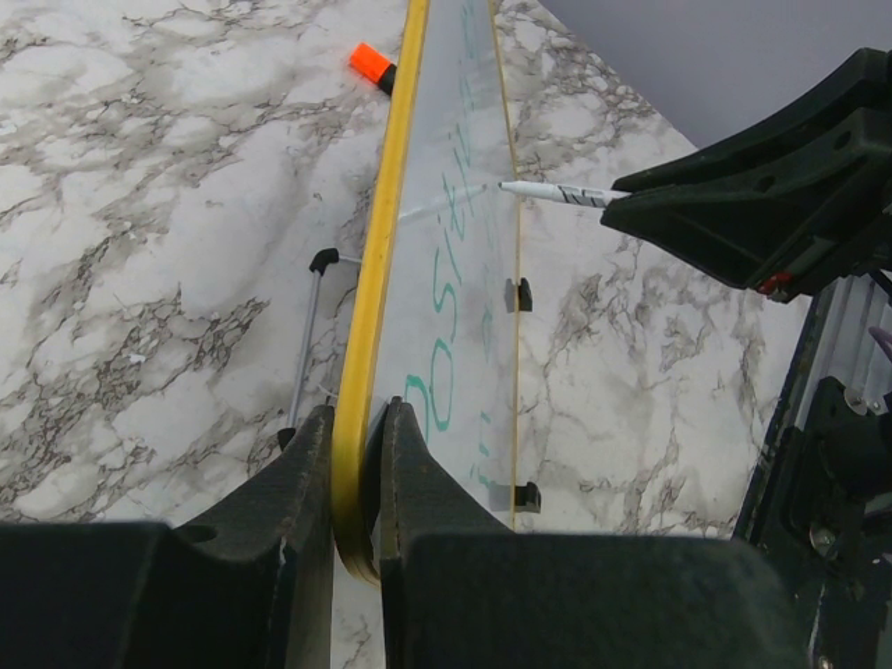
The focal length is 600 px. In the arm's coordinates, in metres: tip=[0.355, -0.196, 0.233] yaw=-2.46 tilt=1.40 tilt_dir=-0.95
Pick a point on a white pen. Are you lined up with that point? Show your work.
White pen: pixel (595, 198)
Going straight down, the gripper lands at: (361, 418)
Gap right in the image ≈ 0.148 m
Gap up in the image ≈ 0.170 m
Image right, in the arm's axes = (cos(yaw), sin(yaw)) = (cos(-2.46), sin(-2.46)) = (-0.777, -0.630)
Image up, in the arm's axes = (-sin(yaw), cos(yaw)) = (0.630, -0.777)
Move = gap right * image right + gap up * image up = 0.148 * (-0.777, -0.630) + 0.170 * (0.630, -0.777) = (-0.008, -0.225) m
Goal = tip + move = (0.355, -0.196) + (-0.008, -0.225) = (0.347, -0.421) m
Distance to move = sqrt((-0.008)^2 + (-0.225)^2) = 0.225 m
Lined up (within 0.02 m)? 0.225 >= 0.02, so no
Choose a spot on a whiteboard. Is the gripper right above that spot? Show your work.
Whiteboard: pixel (443, 230)
Going straight down, the gripper lands at: (361, 418)
Gap right in the image ≈ 0.034 m
Gap up in the image ≈ 0.082 m
Image right, in the arm's axes = (cos(yaw), sin(yaw)) = (cos(-2.46), sin(-2.46)) = (-0.777, -0.630)
Image up, in the arm's axes = (-sin(yaw), cos(yaw)) = (0.630, -0.777)
Move = gap right * image right + gap up * image up = 0.034 * (-0.777, -0.630) + 0.082 * (0.630, -0.777) = (0.025, -0.085) m
Goal = tip + move = (0.355, -0.196) + (0.025, -0.085) = (0.380, -0.281) m
Distance to move = sqrt(0.025^2 + (-0.085)^2) = 0.089 m
Lined up (within 0.02 m)? 0.089 >= 0.02, so no
